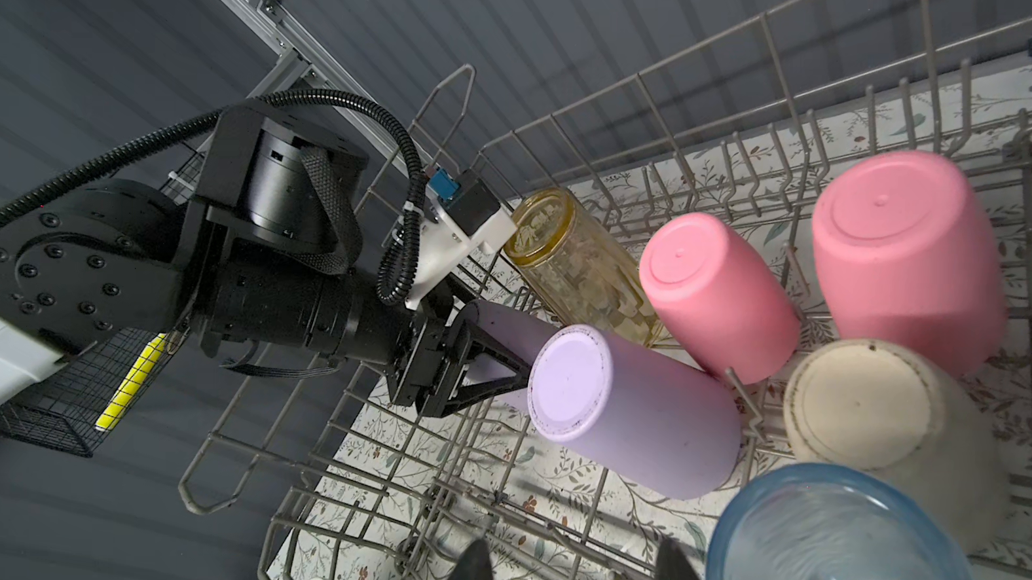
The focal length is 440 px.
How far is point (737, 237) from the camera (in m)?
0.26
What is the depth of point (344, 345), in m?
0.28
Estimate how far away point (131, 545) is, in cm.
61.1
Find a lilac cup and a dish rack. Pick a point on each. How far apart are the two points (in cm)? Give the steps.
Lilac cup: pixel (623, 404), depth ≈ 22.0 cm
Dish rack: pixel (422, 486), depth ≈ 53.8 cm
Difference across the image ≈ 26.0 cm
Depth difference = 53.8 - 22.0 = 31.8 cm
Distance = √(difference across the image² + depth difference²) = √(26.0² + 31.8²) = 41.1 cm
